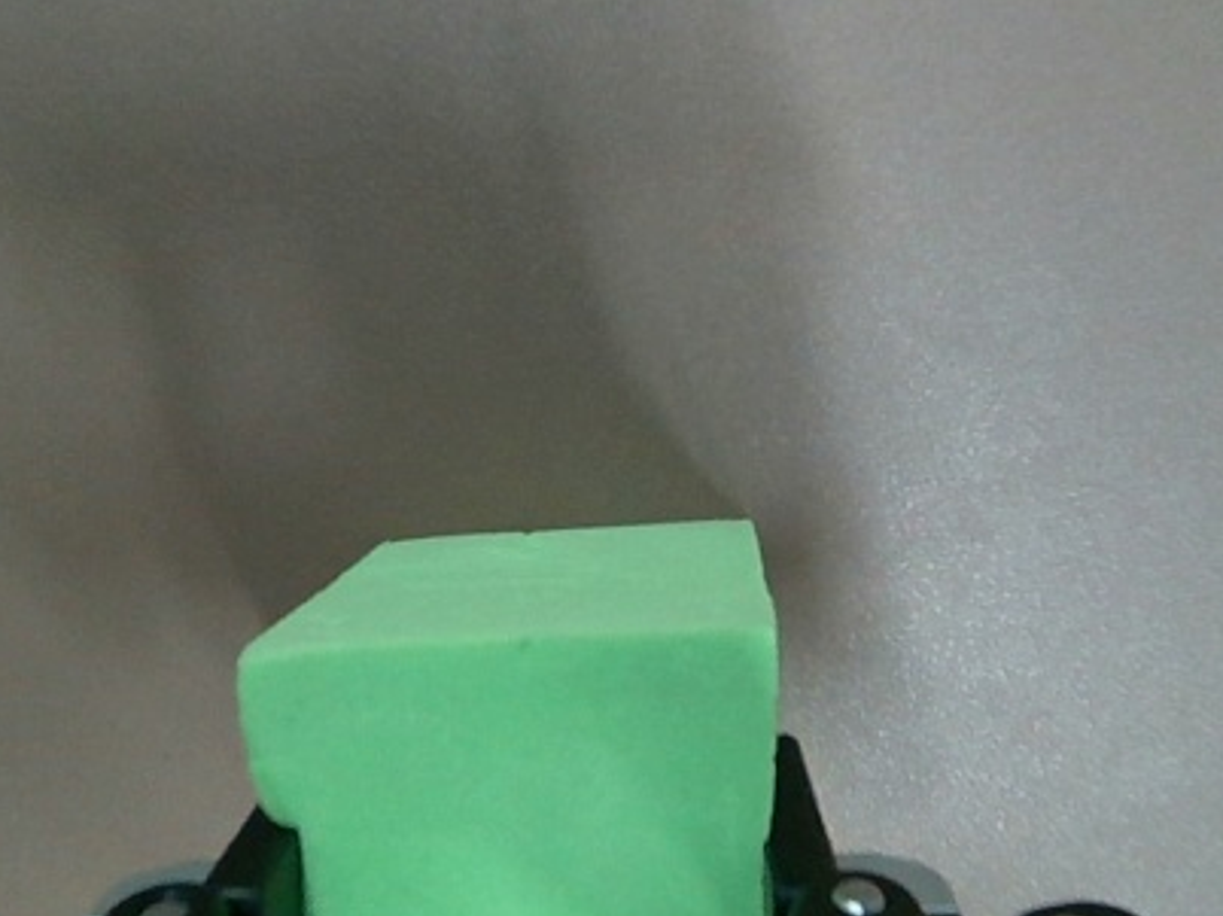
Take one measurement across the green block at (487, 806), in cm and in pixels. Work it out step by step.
Actual size ≈ 5.4 cm
Edge pixels: (263, 806), (768, 806)
Size in the image = 768 - 263 = 505 px
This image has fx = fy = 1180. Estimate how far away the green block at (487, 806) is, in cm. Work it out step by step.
Distance = focal length · actual size / size in the image = 1180 · 5.4 / 505 = 12.6 cm
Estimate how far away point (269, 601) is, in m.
0.187
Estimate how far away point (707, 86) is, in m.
0.178
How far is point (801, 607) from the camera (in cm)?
18.3
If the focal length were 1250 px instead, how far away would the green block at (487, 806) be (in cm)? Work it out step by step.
Distance = focal length · actual size / size in the image = 1250 · 5.4 / 505 = 13.4 cm
